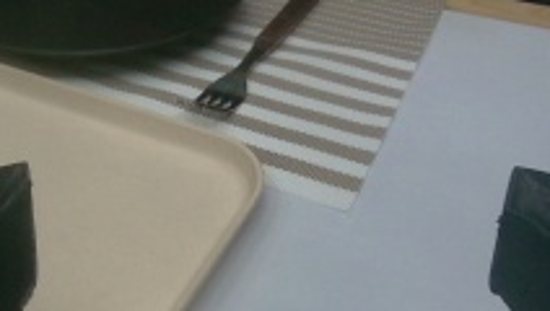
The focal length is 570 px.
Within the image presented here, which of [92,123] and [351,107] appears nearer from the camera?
[92,123]

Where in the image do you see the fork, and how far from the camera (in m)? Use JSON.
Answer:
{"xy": [255, 47], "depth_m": 0.361}

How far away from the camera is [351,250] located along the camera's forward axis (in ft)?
0.78

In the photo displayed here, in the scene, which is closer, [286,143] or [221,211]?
[221,211]

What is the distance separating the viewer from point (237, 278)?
22.2 centimetres

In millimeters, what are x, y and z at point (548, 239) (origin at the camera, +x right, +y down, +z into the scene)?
(39, 12, 85)

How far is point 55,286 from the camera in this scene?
207 mm

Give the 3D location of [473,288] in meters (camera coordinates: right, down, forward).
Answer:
(0.076, 0.052, 0.228)

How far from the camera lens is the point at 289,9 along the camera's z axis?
0.40m

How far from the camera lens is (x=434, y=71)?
362 millimetres

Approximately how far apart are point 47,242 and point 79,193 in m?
0.03

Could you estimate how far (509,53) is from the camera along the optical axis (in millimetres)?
390

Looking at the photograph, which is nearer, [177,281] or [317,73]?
[177,281]

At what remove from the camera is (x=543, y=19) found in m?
0.48

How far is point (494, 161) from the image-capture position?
0.964 ft

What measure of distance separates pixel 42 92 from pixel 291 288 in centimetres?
17.7

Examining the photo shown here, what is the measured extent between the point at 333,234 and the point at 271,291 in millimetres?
42

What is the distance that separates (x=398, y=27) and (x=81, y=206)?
0.26 meters
